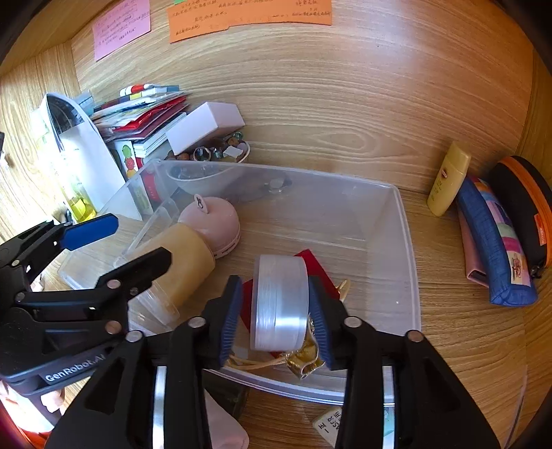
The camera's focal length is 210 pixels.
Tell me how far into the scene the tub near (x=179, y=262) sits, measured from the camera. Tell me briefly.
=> The tub near (x=179, y=262) sits about 5.6 inches away.
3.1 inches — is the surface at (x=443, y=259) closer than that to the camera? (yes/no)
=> No.
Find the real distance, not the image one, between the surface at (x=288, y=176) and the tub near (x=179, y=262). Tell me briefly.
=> Estimated: 4.5 inches.
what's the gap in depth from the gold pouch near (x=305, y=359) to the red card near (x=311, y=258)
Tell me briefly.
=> Close to 2.4 inches.
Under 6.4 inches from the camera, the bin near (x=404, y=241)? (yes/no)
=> Yes.
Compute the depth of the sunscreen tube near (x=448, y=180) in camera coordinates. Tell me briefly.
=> I'd say 7.5 inches.
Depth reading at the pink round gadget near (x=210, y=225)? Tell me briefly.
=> 7.2 inches or so.
